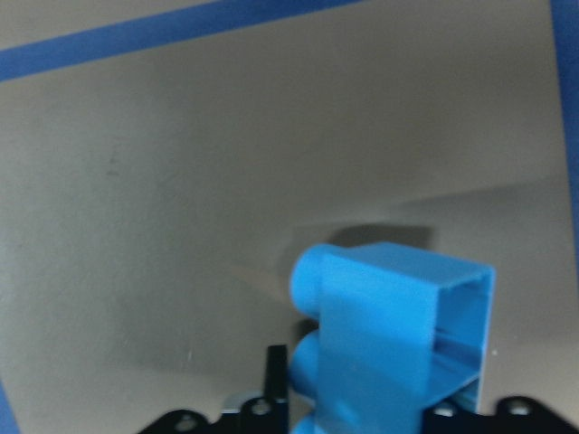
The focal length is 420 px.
<question>between point (95,144) and point (411,256) which is further from camera</question>
<answer>point (95,144)</answer>
<question>I want to know how far point (194,52) is from the camera. Give it in mm.</question>
<answer>approximately 160 mm</answer>
<question>Which object has the greater depth, point (26,345) or point (458,299)?</question>
<answer>point (26,345)</answer>
